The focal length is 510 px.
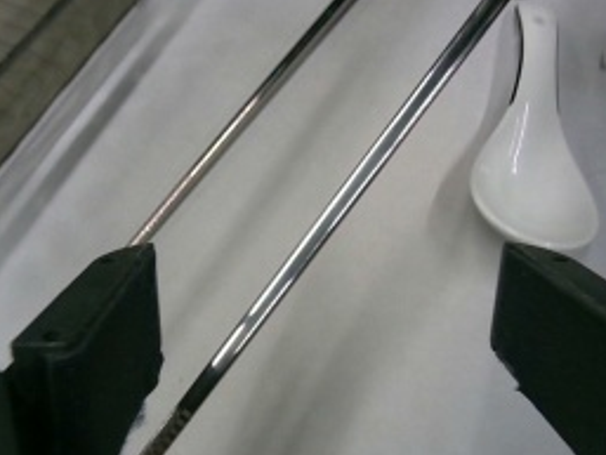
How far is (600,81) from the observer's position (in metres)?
0.22

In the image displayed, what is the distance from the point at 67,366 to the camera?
0.206 ft

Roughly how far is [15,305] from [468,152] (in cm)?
17.2

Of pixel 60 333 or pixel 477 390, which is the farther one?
pixel 477 390

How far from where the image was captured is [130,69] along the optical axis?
0.21 metres

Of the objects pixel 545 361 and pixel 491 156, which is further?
pixel 491 156

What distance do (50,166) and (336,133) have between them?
0.361 feet

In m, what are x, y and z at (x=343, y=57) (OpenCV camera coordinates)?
(0.017, -0.073, 0.221)

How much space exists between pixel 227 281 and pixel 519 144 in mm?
117

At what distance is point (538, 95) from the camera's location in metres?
0.20

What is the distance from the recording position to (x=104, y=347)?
7.1 centimetres

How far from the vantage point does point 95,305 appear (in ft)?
0.24

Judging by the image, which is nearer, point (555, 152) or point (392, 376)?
point (392, 376)

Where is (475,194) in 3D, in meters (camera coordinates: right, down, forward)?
(0.057, -0.011, 0.171)

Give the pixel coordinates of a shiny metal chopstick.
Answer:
(354, 192)

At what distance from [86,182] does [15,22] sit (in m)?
0.06

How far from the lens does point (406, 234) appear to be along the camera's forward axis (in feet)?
0.60

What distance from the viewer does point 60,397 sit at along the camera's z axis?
6.3cm
